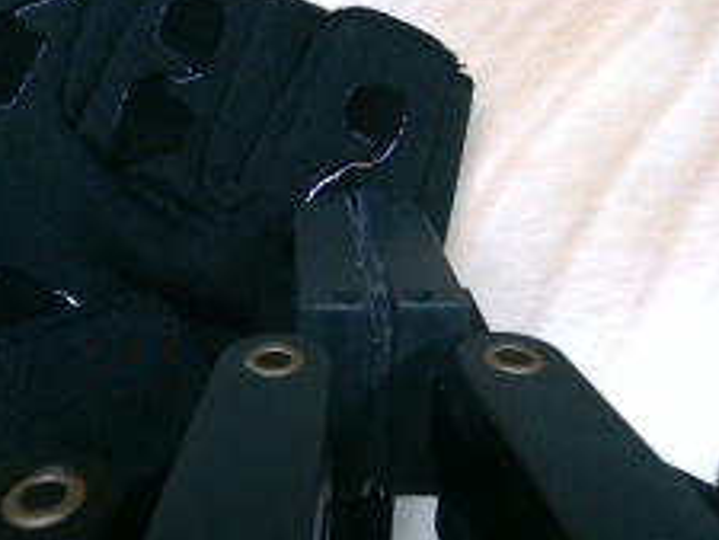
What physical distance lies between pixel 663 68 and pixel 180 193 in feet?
0.318

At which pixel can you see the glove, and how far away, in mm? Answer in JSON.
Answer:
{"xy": [110, 199], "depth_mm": 99}

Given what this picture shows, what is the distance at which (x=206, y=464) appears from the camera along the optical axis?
2.34 inches

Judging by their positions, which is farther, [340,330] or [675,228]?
[675,228]

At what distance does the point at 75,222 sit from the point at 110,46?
0.031m

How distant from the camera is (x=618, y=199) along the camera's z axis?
0.421 feet

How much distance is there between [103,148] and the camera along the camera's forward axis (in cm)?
10.1

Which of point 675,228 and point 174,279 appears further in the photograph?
point 675,228

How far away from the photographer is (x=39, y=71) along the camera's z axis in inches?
3.98

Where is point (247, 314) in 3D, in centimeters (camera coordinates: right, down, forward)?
(-1.6, 0.6, 9.9)

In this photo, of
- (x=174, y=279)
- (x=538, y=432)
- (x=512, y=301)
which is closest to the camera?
(x=538, y=432)

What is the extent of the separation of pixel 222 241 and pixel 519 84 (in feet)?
0.220

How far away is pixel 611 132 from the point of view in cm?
13.2

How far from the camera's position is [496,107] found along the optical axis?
13.1 cm

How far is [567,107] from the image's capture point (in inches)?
5.24

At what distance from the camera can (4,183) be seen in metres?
0.094

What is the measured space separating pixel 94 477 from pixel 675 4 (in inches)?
5.52

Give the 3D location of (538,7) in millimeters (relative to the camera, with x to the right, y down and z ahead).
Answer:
(35, -52, 139)
